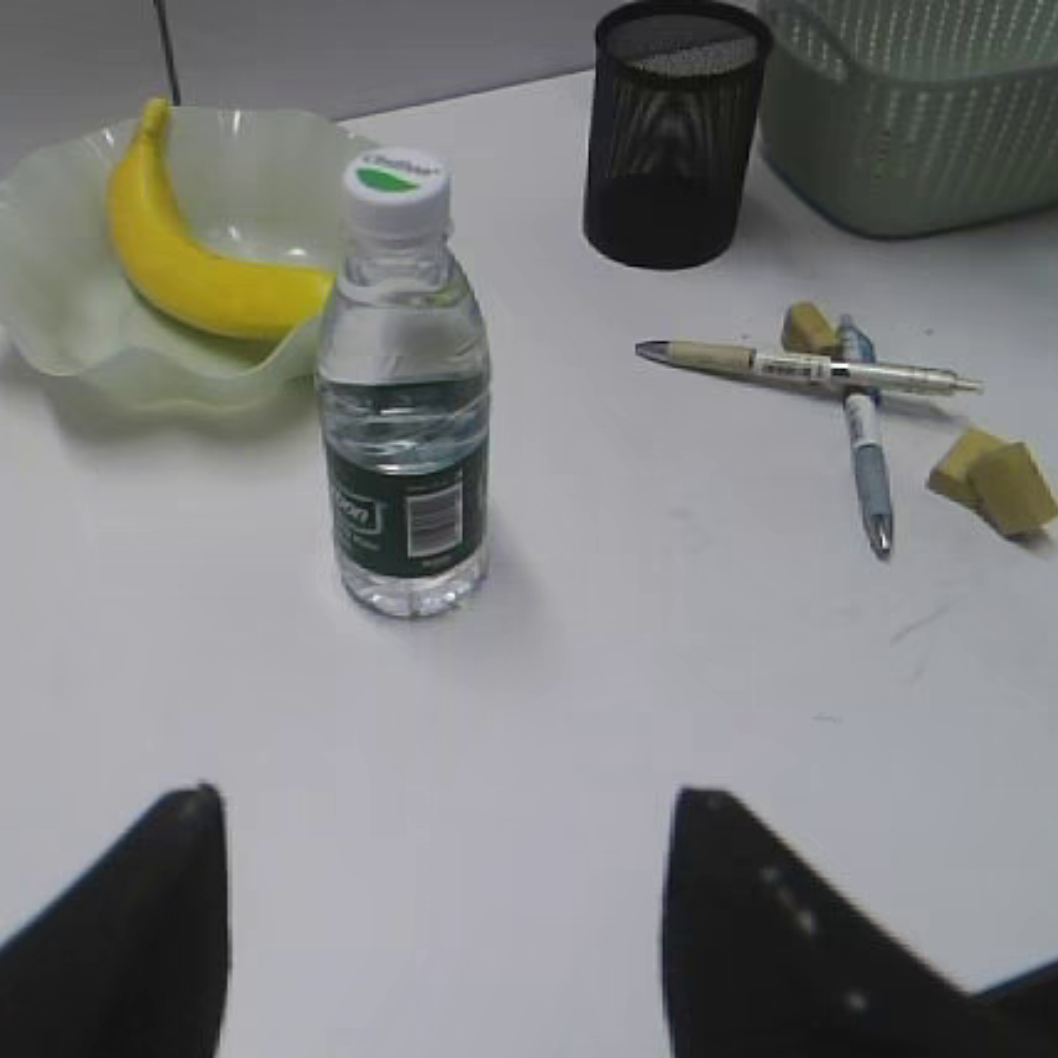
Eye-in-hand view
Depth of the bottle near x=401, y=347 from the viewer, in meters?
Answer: 0.369 m
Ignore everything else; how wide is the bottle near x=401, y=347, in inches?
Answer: 2.2 in
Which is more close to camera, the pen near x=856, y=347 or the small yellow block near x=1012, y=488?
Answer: the small yellow block
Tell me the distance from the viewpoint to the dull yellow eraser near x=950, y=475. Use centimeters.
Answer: 48.1 cm
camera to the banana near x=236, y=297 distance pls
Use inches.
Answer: 21.1 in
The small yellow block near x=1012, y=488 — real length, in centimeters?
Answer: 3.3 cm
